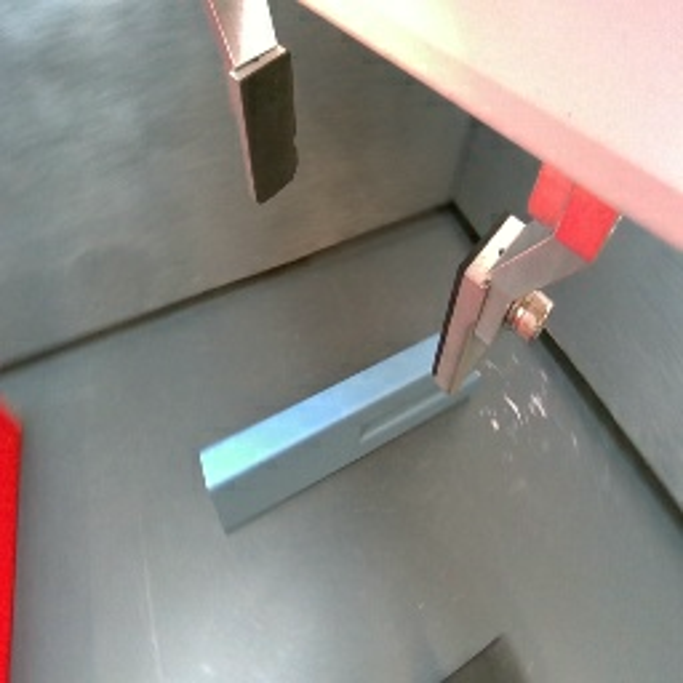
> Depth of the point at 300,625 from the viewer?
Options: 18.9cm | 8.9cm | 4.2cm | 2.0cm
18.9cm
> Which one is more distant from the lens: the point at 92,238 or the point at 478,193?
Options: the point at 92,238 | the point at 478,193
the point at 478,193
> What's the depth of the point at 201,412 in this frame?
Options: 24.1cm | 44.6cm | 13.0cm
24.1cm
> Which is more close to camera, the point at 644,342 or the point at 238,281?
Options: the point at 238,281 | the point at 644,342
the point at 644,342
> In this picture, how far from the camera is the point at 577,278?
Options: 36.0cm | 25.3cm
25.3cm
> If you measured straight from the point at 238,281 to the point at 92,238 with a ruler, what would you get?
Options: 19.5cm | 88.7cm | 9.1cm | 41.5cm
9.1cm
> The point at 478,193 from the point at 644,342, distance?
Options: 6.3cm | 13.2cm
13.2cm
